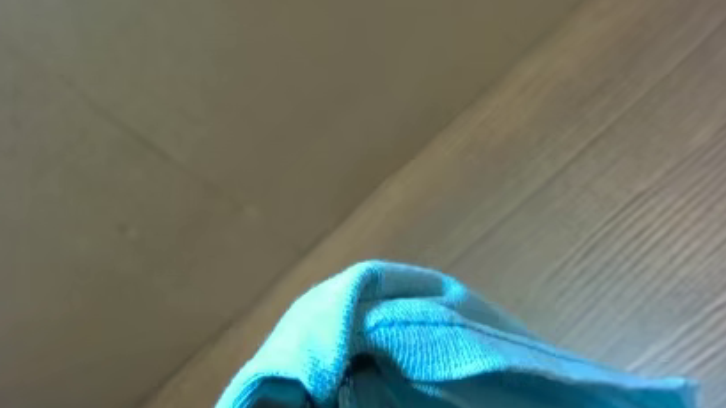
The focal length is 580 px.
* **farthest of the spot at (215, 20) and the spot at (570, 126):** The spot at (570, 126)
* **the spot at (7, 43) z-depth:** 47 centimetres
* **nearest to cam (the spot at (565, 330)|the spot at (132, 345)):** The spot at (565, 330)
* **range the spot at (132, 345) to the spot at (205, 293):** 12 centimetres
